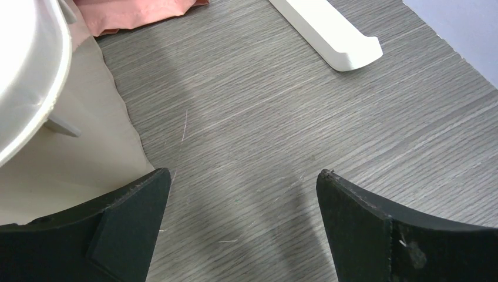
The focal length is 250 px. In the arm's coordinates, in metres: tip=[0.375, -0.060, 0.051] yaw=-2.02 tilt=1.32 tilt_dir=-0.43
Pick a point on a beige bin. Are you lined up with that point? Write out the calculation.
Beige bin: at (23, 88)
Spot straight below the gripper: (245, 191)
Offset right in the image ≈ -0.035 m
Offset up in the image ≈ -0.015 m, after correcting for the viewing angle (in raw pixels, the point is above the landing spot)
Image right, in the arm's axes = (cos(yaw), sin(yaw)) = (cos(-2.02), sin(-2.02)) = (-0.434, -0.901)
Image up, in the arm's axes = (-sin(yaw), cos(yaw)) = (0.901, -0.434)
Move = offset right * image right + offset up * image up = -0.035 * (-0.434, -0.901) + (-0.015) * (0.901, -0.434) = (0.002, 0.038) m
New position = tip + move = (0.375, -0.060) + (0.002, 0.038) = (0.377, -0.022) m
Length of the move = sqrt(0.002^2 + 0.038^2) = 0.038 m
Lined up (within 0.02 m)? 0.038 >= 0.02, so no
